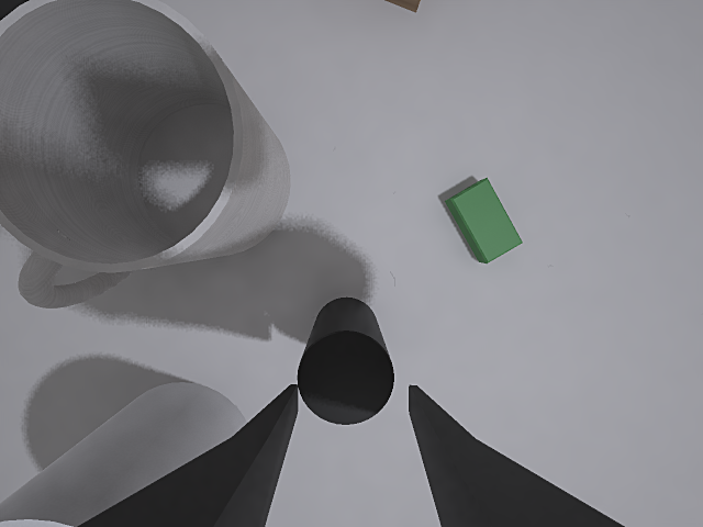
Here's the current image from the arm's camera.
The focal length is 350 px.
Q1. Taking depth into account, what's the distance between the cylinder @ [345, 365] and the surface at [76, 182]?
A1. ~14.1 centimeters.

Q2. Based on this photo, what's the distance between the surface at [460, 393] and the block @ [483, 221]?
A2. ~10.7 centimeters.

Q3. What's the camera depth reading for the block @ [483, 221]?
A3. ~19.8 centimeters.

